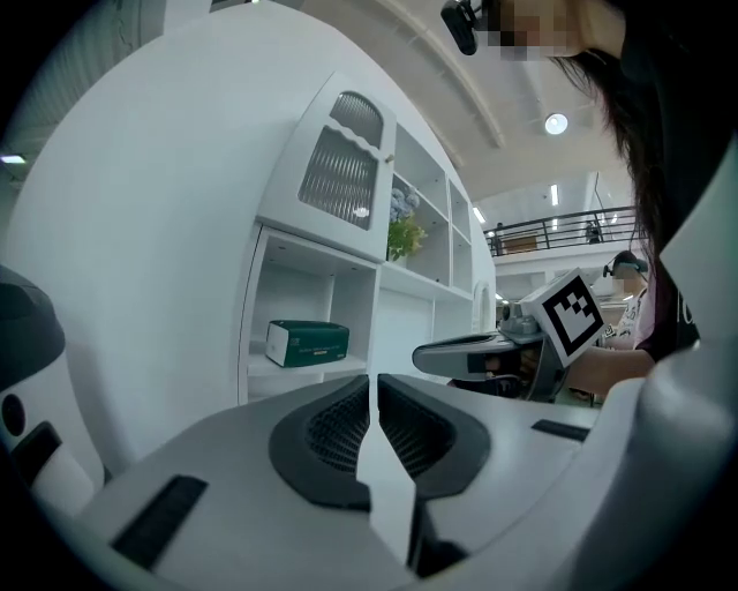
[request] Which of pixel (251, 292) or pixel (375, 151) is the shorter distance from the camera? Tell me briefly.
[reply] Pixel (251, 292) is nearer the lens.
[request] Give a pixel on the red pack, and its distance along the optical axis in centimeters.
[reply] I don't see any red pack in this image.
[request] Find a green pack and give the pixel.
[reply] (308, 343)
